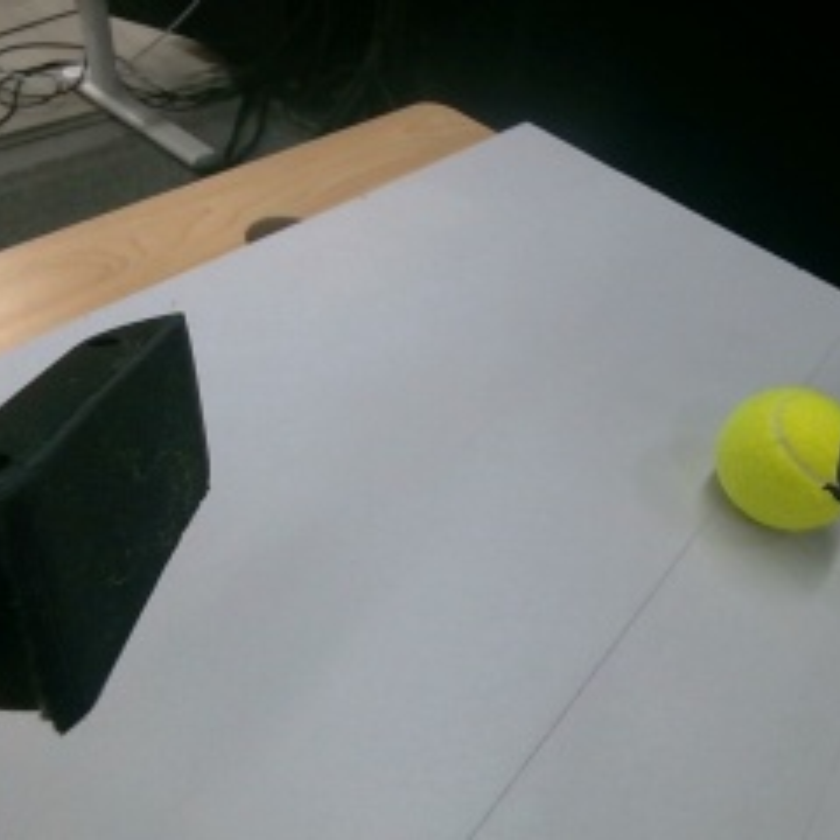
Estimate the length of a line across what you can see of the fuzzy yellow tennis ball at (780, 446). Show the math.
True size ≈ 6.6 cm
Edges: (780, 386), (780, 530)
Size in pixels = 530 − 386 = 144 px
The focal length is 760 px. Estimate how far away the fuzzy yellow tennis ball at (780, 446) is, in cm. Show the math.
Depth = focal length × true size ÷ size in pixels = 760 × 6.6 ÷ 144 = 34.8 cm
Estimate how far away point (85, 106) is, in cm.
181.1
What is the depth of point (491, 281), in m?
0.47
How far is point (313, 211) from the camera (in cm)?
52.6
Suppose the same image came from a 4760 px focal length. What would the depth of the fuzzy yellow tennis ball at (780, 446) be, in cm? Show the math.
Depth = focal length × true size ÷ size in pixels = 4760 × 6.6 ÷ 144 = 218.2 cm
